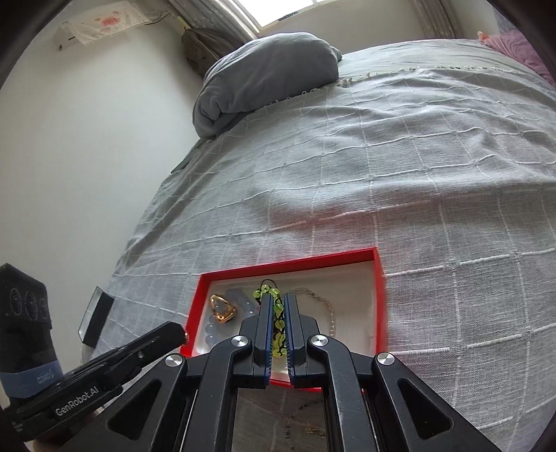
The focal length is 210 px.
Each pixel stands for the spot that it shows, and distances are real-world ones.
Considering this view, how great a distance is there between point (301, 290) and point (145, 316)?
0.351 m

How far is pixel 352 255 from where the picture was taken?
142 millimetres

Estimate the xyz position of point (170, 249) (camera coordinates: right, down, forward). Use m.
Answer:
(-0.241, 0.009, 0.432)

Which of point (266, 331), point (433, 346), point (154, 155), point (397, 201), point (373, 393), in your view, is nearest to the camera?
point (373, 393)

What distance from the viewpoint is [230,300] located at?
20.0cm

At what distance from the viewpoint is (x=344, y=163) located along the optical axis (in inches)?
11.08

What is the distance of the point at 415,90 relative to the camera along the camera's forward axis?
11.88 inches

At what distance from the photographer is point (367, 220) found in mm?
206

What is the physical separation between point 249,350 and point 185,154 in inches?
72.27

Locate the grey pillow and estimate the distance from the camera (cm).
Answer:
(263,80), 52.9 cm

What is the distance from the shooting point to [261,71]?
0.519 m

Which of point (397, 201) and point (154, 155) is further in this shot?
point (154, 155)

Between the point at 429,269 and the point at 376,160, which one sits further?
the point at 376,160

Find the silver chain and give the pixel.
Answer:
[329, 309]

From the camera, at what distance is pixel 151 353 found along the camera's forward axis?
111mm

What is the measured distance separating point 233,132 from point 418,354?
0.714 m

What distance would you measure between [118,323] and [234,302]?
0.445 meters

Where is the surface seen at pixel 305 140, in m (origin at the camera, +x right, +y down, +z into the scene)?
(0.051, -0.200, 0.375)

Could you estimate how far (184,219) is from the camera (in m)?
0.465
